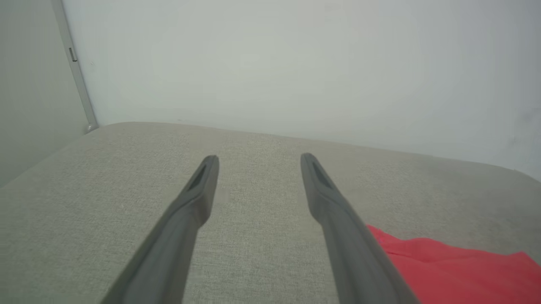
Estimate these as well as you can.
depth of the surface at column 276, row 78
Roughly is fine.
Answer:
59 cm
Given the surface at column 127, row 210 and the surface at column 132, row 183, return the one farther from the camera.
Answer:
The surface at column 132, row 183
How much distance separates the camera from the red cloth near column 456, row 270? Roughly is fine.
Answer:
22 cm
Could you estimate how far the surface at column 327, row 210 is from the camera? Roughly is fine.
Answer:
7 cm
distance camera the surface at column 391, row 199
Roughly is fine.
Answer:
32 cm
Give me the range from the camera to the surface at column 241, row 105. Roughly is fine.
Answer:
63 cm
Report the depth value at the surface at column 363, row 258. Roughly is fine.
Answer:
6 cm
